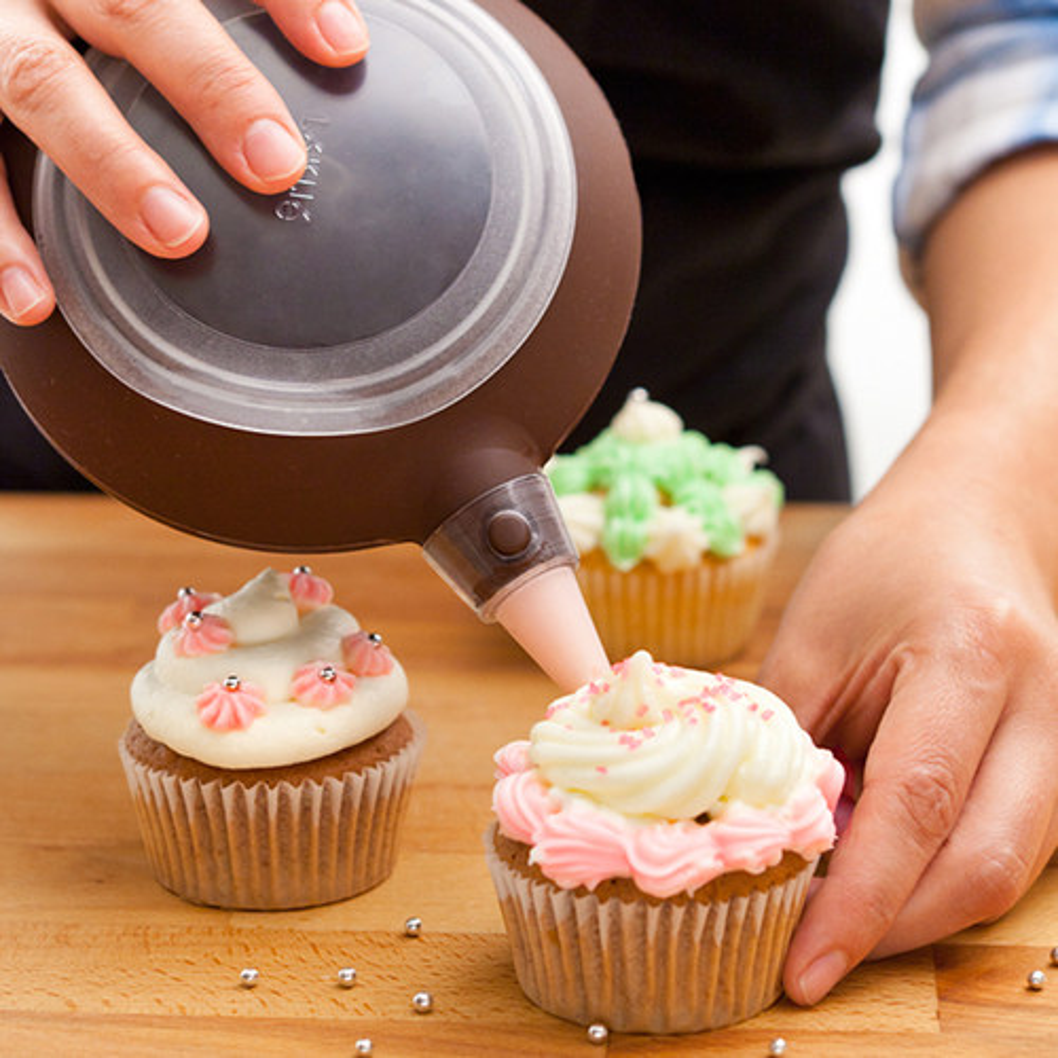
- The cupcake with green frosting at pixel (669, 534) and pixel (504, 384): which one is nearer to the camera?
- Pixel (504, 384)
- If I'm looking through this camera, how far away is the pink frosting swirl at pixel (667, 783)? A rough figure will do.
- 0.50 m
- depth of the paper cupcake liner at pixel (648, 955)
A rough figure will do.
- 0.51 m
- distance camera the translucent nozzle cone at pixel (521, 574)
A rough figure will do.
- 0.52 m
- Please compute the straight-line distance between the paper cupcake liner at pixel (648, 955) and the cupcake with green frosting at pixel (669, 534). A rough figure will do.
- 0.24 m
